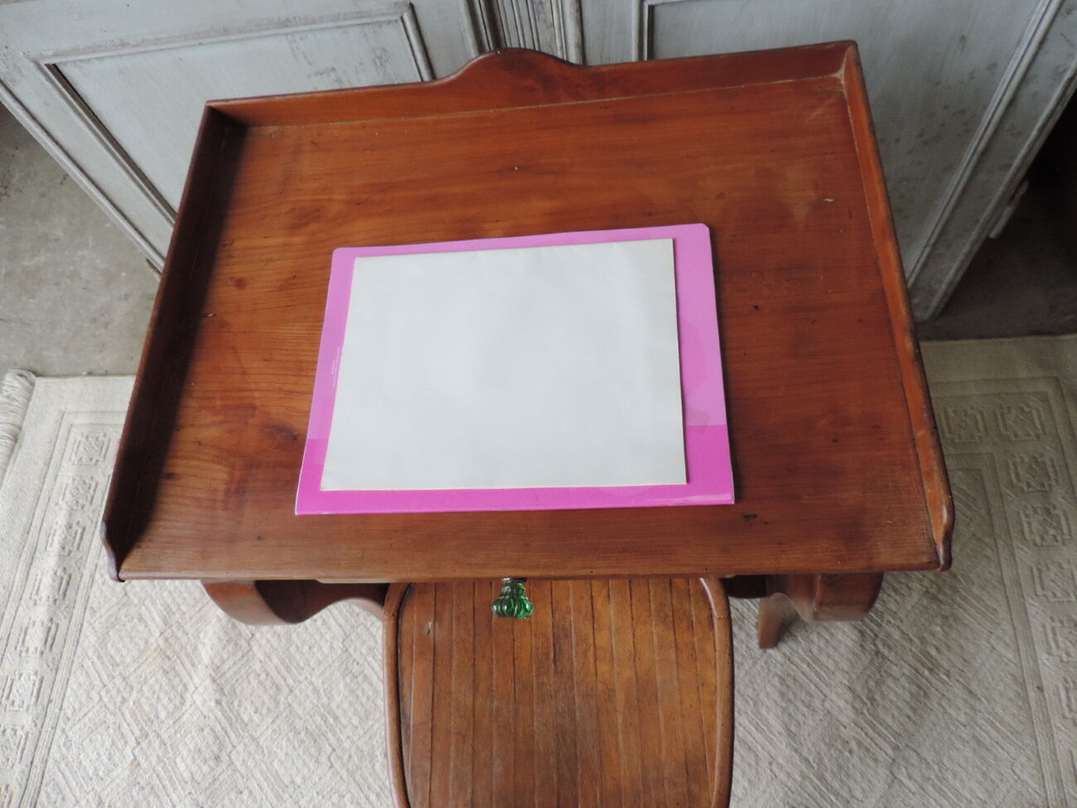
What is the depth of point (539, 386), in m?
0.603
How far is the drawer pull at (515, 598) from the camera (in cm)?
58.3
